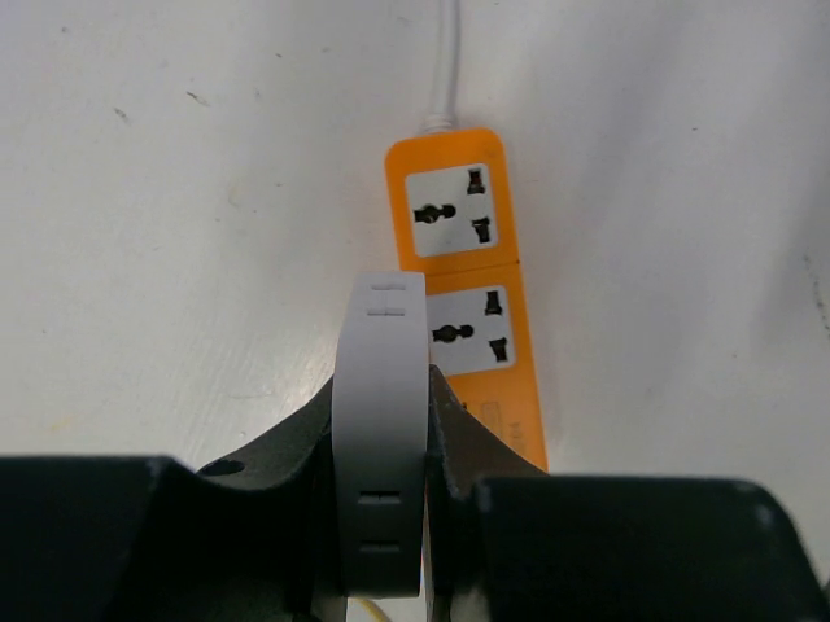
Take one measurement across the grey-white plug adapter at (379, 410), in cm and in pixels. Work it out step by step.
Real span ≈ 7.0 cm
Edge pixels: (374, 595), (383, 272)
Span in pixels = √((383 - 374)² + (595 - 272)²) = 323 px
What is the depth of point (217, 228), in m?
0.24
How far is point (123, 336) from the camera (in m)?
0.24
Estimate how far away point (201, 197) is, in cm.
23.5
